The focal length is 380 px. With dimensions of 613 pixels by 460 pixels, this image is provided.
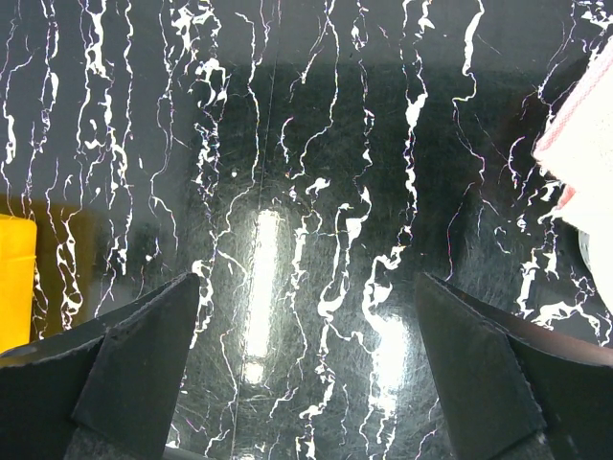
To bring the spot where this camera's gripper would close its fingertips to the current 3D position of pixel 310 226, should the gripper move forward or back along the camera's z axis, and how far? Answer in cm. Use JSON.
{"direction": "forward", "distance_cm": 18.8}

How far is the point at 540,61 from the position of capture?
0.935 ft

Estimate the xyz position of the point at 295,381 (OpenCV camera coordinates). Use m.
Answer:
(-0.014, 0.139, 0.352)

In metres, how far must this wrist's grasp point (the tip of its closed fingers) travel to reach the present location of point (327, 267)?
0.189

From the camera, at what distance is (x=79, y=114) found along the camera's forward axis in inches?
15.24

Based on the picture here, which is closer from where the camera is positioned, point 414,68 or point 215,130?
point 414,68

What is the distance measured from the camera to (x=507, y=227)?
11.78 inches

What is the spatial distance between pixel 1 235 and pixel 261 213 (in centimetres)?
25.6

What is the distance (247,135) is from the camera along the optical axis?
0.345 meters

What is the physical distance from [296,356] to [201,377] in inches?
4.10

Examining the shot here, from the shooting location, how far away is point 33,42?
1.293 feet

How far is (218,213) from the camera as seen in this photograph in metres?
0.358

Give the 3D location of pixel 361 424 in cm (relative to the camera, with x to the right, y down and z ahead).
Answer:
(4.7, 17.3, 34.0)

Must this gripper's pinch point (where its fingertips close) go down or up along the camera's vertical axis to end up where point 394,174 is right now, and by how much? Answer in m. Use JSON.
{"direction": "up", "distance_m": 0.069}

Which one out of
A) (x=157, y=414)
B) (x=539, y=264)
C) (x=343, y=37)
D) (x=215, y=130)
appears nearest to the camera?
(x=157, y=414)

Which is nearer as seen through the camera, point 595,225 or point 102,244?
point 595,225

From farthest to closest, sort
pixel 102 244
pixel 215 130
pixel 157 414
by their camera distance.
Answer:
1. pixel 102 244
2. pixel 215 130
3. pixel 157 414

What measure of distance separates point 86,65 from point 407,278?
15.02 inches

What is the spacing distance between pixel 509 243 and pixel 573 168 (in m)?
0.126

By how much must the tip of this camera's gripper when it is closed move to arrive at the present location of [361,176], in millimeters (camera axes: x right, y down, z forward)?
(46, -69, 174)

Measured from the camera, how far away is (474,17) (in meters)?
0.294

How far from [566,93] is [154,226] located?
377 millimetres

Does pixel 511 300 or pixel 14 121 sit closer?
pixel 511 300

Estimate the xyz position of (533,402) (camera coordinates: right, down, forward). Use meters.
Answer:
(0.043, 0.032, 0.071)

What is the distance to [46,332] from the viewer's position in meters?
0.419

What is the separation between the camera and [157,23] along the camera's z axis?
0.358 metres

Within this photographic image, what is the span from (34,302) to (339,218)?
36.2 centimetres
